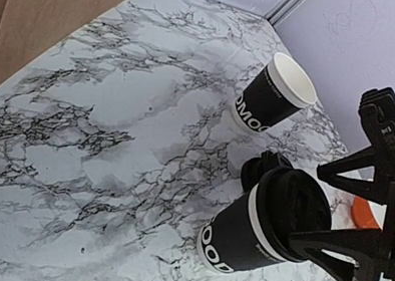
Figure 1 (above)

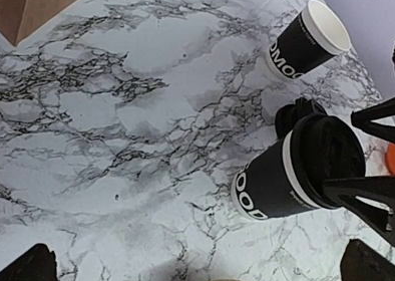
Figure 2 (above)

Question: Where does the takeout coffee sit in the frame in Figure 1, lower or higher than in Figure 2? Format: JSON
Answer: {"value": "lower"}

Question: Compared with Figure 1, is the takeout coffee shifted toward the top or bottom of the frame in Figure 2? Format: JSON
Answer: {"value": "top"}

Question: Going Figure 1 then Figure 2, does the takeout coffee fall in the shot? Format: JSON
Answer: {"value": "no"}

